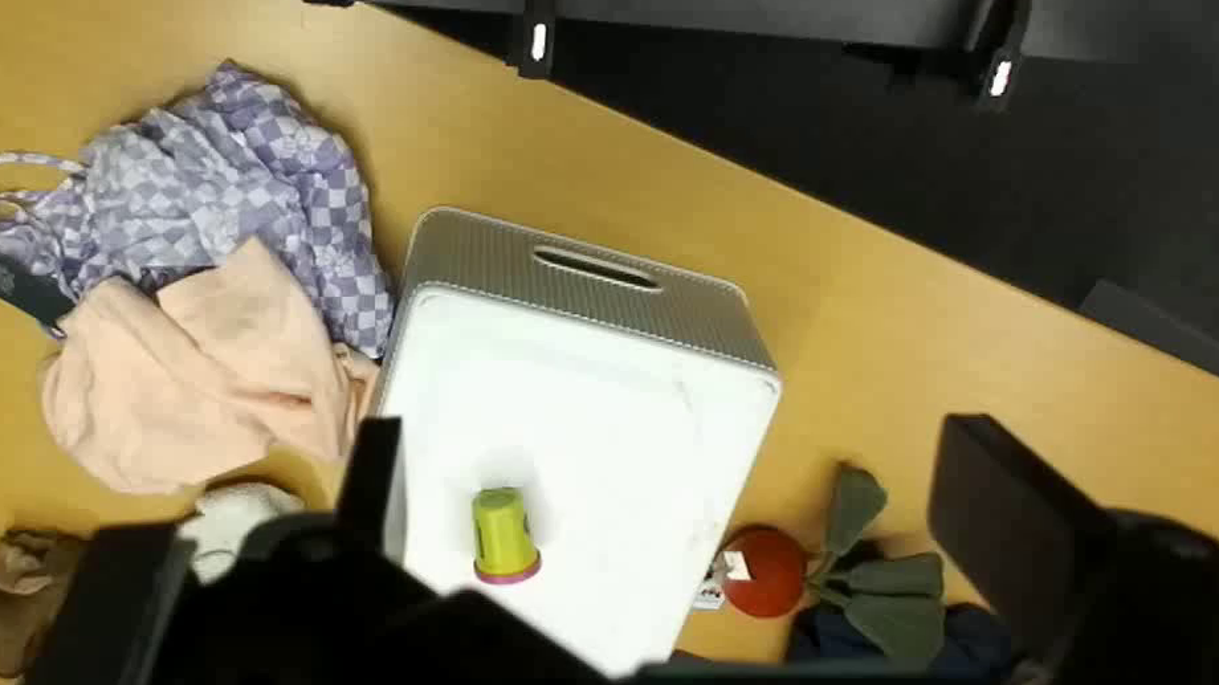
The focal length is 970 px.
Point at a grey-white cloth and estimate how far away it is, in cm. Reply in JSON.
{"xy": [221, 172], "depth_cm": 71.1}
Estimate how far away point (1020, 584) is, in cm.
13.1
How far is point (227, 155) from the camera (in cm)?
71.3
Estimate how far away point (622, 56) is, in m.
1.539
